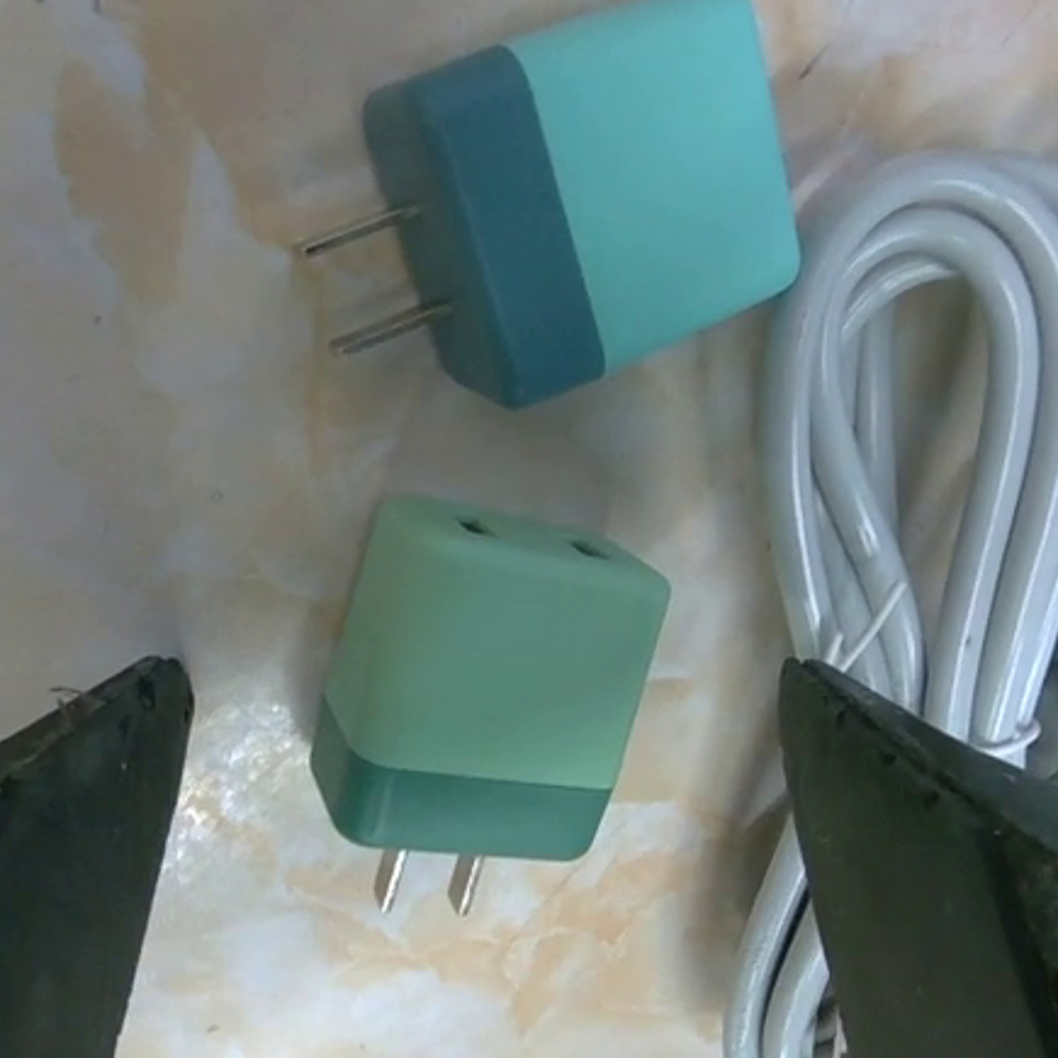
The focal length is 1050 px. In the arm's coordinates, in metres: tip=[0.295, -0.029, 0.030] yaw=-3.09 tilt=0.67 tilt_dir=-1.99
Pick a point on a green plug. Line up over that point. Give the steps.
Green plug: at (492, 662)
Where the gripper would land: (476, 678)
Gap right in the image ≈ -0.001 m
Gap up in the image ≈ 0.006 m
Image right, in the arm's axes = (cos(yaw), sin(yaw)) = (cos(-3.09), sin(-3.09)) = (-0.999, -0.052)
Image up, in the arm's axes = (-sin(yaw), cos(yaw)) = (0.052, -0.999)
Move = gap right × image right + gap up × image up = -0.001 × (-0.999, -0.052) + 0.006 × (0.052, -0.999) = (0.001, -0.006) m
New position = tip + move = (0.295, -0.029) + (0.001, -0.006) = (0.296, -0.035) m
Distance to move = √(0.001² + (-0.006)²) = 0.006 m
Lined up to begin with (within 0.02 m)? 0.006 < 0.02, so yes
